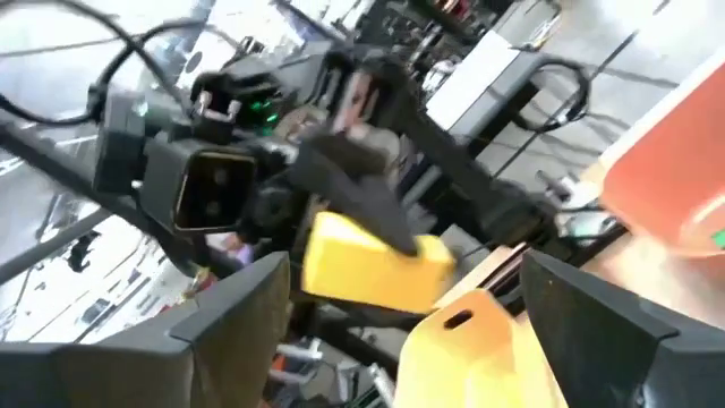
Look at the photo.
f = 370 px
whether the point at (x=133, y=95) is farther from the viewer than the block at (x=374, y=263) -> yep
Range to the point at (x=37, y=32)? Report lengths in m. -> Close to 2.682 m.
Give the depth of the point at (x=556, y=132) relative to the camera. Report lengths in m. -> The point at (x=556, y=132) sits about 1.409 m away.
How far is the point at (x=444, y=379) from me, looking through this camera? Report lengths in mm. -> 580 mm, roughly.
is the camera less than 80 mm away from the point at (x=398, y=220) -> nope
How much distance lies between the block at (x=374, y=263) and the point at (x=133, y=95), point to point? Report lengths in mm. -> Somewhere around 190 mm.
